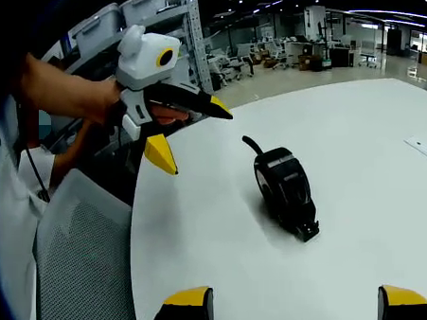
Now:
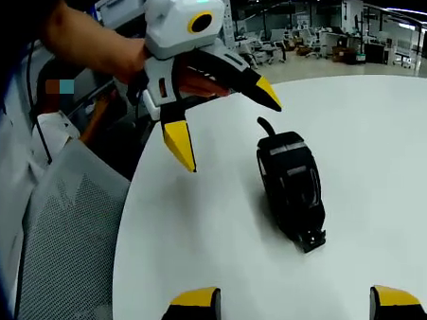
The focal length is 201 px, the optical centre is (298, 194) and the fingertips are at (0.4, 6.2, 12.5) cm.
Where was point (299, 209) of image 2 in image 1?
[296, 206]
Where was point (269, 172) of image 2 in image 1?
[269, 181]
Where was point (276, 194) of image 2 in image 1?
[277, 197]
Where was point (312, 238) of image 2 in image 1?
[308, 229]
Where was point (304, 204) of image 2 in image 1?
[300, 202]
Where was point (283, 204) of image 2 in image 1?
[283, 204]
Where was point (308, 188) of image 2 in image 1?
[301, 189]
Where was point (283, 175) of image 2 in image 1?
[281, 181]
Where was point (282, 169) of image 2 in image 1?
[280, 177]
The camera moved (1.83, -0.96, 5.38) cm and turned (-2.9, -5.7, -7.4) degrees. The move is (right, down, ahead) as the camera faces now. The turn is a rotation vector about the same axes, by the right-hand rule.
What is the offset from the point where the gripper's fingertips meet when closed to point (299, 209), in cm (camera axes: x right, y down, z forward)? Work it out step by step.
In image 1: (296, 206)
Lens distortion: small
With the camera's turn undone = (296, 206) rotated by (2.9, 5.7, 7.4) degrees = (315, 197)
Disparity in x = 315 - 299 = 16 px
Pixels from centre = 315 - 298 = 17 px
Depth = (focal length * move right - pixels from centre * move ahead) / disparity = (201 * 1.83 - 17 * 5.38) / 16 = (367.83 - 91.46) / 16 = 276.37 / 16 = 17.3 cm
Right of the camera = (x - centre x) * depth / focal length = (299 - 298) * 17.3 / 201 = 0.1 cm
Down from the camera = (y - centre y) * depth / focal length = (209 - 194) * 17.3 / 201 = 1.3 cm
Offset = (right, down, depth) - fingertips = (0.1, 1.3, 17.3) - (0.4, 6.2, 12.5) = (-0.3, -4.9, 4.8) cm
Would the fingertips close on that exact spot? no
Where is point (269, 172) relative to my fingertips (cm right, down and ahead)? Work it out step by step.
In image 1: (269, 181)
Lens distortion: small
With the camera's turn undone = (269, 181) rotated by (2.9, 5.7, 7.4) degrees = (292, 169)
Disparity in x = 292 - 269 = 23 px
Pixels from centre = 292 - 298 = -6 px
Depth = (focal length * move right - pixels from centre * move ahead) / disparity = (201 * 1.83 - (-6) * 5.38) / 23 = (367.83 - (-32.28)) / 23 = 400.11 / 23 = 17.4 cm
Right of the camera = (x - centre x) * depth / focal length = (269 - 298) * 17.4 / 201 = -2.5 cm
Down from the camera = (y - centre y) * depth / focal length = (172 - 194) * 17.4 / 201 = -1.9 cm
Offset = (right, down, depth) - fingertips = (-2.5, -1.9, 17.4) - (0.4, 6.2, 12.5) = (-2.9, -8.1, 4.9) cm
Would the fingertips close on that exact spot? no
